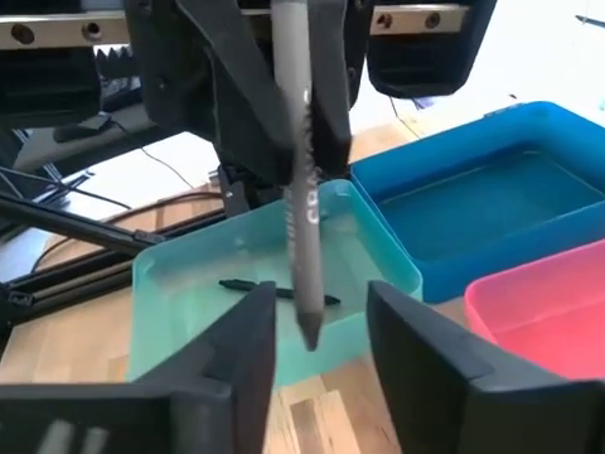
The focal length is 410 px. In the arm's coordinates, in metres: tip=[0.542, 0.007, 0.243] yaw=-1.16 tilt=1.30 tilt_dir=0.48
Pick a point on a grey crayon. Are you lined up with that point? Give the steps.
Grey crayon: at (303, 189)
Going straight down, the gripper lands at: (327, 297)
Offset right in the image ≈ 0.000 m
Offset up in the image ≈ 0.005 m
Image right, in the arm's axes = (cos(yaw), sin(yaw)) = (cos(-1.16), sin(-1.16)) = (0.399, -0.917)
Image up, in the arm's axes = (-sin(yaw), cos(yaw)) = (0.917, 0.399)
Move = offset right × image right + offset up × image up = 0.000 × (0.399, -0.917) + 0.005 × (0.917, 0.399) = (0.005, 0.002) m
Target = tip + move = (0.542, 0.007) + (0.005, 0.002) = (0.547, 0.009) m
Length of the move = √(0.005² + 0.002²) = 0.005 m
Lined up (within 0.02 m)? 0.005 < 0.02, so yes
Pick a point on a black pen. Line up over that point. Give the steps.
Black pen: at (237, 284)
Going straight down, the gripper lands at: (327, 297)
Offset right in the image ≈ -0.128 m
Offset up in the image ≈ 0.259 m
Image right, in the arm's axes = (cos(yaw), sin(yaw)) = (cos(-1.16), sin(-1.16)) = (0.399, -0.917)
Image up, in the arm's axes = (-sin(yaw), cos(yaw)) = (0.917, 0.399)
Move = offset right × image right + offset up × image up = -0.128 × (0.399, -0.917) + 0.259 × (0.917, 0.399) = (0.186, 0.221) m
Target = tip + move = (0.542, 0.007) + (0.186, 0.221) = (0.728, 0.228) m
Length of the move = √(0.186² + 0.221²) = 0.289 m
Lined up before moving (within 0.02 m)? 0.289 ≥ 0.02, so no
